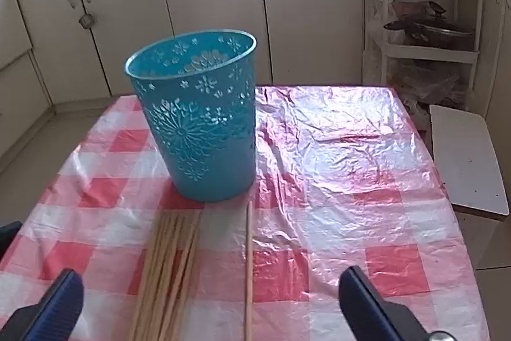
depth at the blue basket: 28 centimeters
depth at the red-and-white checked cloth: 36 centimeters
the blue basket estimated length: 19 centimeters
